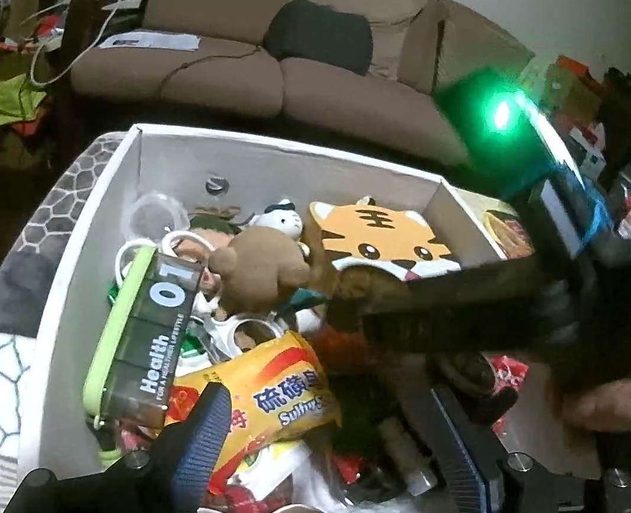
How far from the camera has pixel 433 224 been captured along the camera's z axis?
14.32 inches

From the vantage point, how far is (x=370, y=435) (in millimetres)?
201

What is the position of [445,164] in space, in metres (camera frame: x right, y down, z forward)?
(0.426, -0.313, 1.124)

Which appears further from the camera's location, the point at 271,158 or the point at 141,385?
the point at 271,158

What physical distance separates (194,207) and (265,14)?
1203mm

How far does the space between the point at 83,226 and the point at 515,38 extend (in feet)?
6.52

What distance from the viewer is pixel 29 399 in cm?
9.2

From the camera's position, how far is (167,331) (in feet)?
0.55

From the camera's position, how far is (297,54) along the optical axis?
44.51 inches

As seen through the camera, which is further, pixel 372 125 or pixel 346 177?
pixel 372 125

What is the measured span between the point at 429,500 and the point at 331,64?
1289mm

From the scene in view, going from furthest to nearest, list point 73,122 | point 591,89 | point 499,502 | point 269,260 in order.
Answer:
1. point 591,89
2. point 73,122
3. point 269,260
4. point 499,502

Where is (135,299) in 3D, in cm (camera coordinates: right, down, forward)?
(-9.3, 2.0, 17.0)

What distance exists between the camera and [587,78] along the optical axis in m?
1.56

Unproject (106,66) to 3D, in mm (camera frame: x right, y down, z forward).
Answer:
(-543, -507, 738)

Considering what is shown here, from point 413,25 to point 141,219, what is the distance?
1524mm

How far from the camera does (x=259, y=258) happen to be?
0.709 feet

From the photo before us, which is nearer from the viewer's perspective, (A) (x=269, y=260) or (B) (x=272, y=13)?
(A) (x=269, y=260)

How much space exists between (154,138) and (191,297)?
15.8cm

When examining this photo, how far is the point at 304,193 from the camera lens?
0.34 meters

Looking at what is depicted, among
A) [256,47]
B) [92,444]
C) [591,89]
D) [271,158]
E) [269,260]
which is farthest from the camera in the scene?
[591,89]

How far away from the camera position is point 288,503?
0.17m

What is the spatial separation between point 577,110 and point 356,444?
244.4 cm
